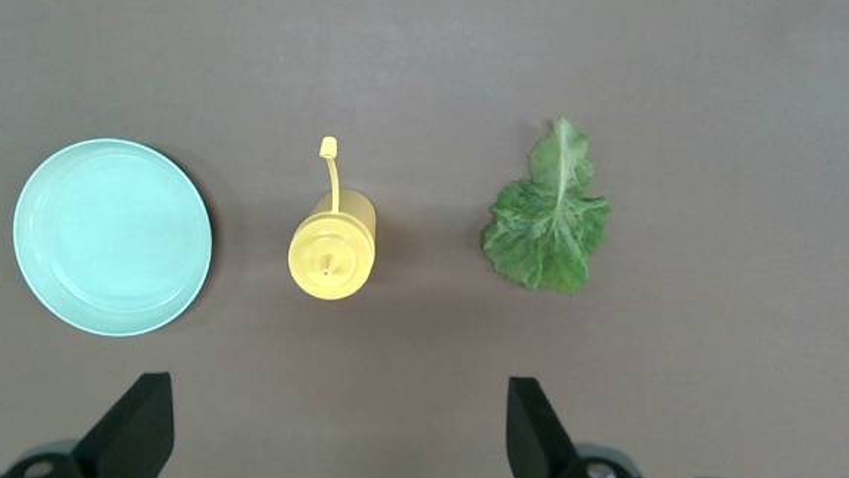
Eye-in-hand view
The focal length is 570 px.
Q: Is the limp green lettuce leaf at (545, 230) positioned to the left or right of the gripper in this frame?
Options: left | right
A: right
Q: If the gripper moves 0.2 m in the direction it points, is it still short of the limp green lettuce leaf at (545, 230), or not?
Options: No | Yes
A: Yes
